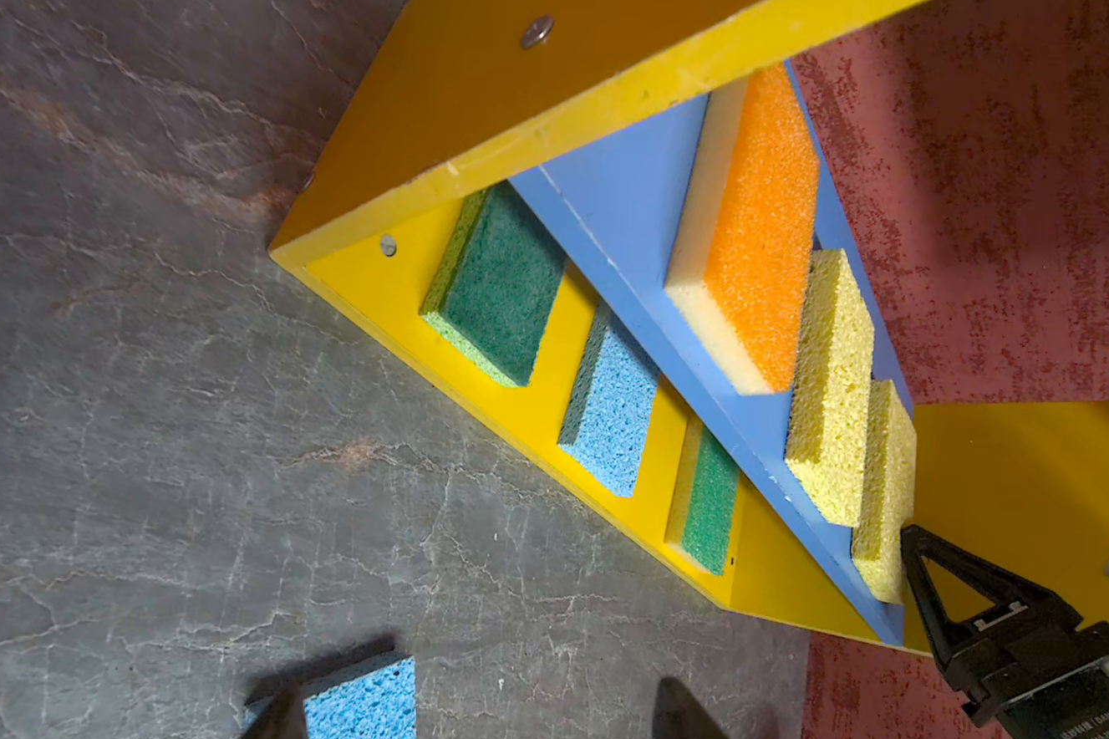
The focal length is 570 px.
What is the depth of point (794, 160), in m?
0.235
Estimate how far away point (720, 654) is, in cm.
54.4
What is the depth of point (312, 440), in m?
0.256
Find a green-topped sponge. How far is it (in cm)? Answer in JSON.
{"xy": [495, 287], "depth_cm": 29.8}
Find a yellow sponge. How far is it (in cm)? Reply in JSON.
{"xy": [890, 430], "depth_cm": 36.9}
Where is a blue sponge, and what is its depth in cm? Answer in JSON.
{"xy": [606, 417], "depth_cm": 37.5}
